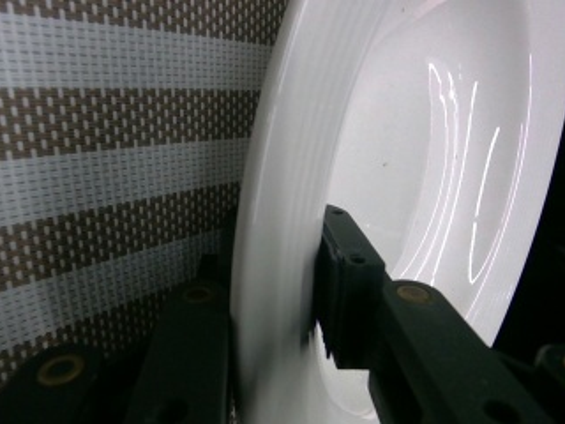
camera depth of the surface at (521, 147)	18.4cm
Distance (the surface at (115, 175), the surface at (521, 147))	18.1cm
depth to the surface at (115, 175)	7.3cm
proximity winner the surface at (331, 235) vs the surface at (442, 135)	the surface at (331, 235)
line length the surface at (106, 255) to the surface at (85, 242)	0.5cm
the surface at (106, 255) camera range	7.5cm
